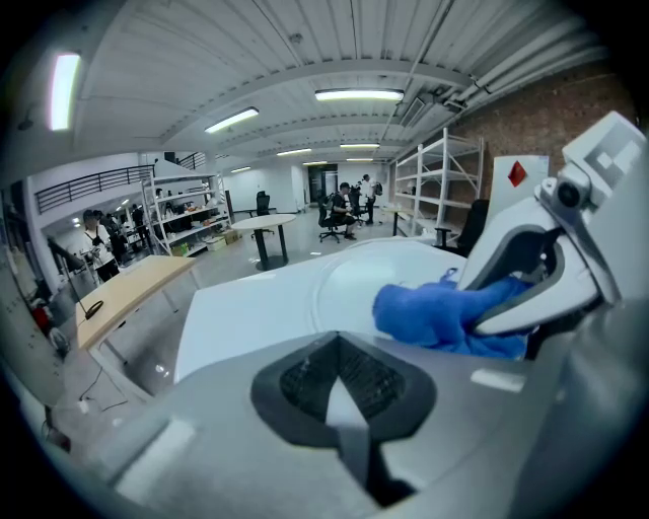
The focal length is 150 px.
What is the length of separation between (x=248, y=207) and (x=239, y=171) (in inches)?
60.03

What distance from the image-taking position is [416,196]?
8.544 feet

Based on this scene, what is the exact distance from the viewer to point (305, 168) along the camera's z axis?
510.6 cm

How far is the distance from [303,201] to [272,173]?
162.0cm

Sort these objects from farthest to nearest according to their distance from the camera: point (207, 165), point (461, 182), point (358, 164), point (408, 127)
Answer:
point (358, 164), point (207, 165), point (408, 127), point (461, 182)

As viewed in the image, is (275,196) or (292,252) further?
(275,196)

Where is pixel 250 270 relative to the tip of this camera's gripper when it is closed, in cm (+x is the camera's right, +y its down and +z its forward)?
(-130.8, 16.3, 221.3)

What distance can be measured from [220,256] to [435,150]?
4.467 m

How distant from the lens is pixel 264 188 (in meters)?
5.375

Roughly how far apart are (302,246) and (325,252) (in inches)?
22.84

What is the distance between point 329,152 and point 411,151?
2804 mm

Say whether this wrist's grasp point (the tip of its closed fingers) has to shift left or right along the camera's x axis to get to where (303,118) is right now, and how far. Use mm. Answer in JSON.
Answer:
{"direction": "left", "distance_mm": 612}

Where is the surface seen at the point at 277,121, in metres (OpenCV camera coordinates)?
(-1.222, -3.155, 2.711)

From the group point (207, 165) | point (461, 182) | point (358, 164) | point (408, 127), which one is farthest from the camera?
point (358, 164)

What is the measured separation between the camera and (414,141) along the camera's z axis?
3526 millimetres

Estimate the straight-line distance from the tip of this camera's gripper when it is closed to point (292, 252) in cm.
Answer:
285.1

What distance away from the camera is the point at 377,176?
499.1 cm

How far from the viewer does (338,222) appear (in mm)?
3289

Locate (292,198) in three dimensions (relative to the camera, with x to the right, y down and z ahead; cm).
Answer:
(-142.1, -223.4, 544.3)

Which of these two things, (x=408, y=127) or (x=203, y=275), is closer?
(x=203, y=275)

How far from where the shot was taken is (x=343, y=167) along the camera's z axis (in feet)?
16.337

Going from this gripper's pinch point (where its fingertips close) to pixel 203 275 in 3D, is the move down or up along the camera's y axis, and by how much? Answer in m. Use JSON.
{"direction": "down", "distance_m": 0.256}

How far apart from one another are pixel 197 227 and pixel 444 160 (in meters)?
4.966

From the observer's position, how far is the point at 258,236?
200.8 centimetres

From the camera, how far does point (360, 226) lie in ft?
14.435

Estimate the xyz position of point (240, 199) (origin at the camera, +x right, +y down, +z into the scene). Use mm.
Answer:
(-3749, -2436, 5618)

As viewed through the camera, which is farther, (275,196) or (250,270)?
(275,196)
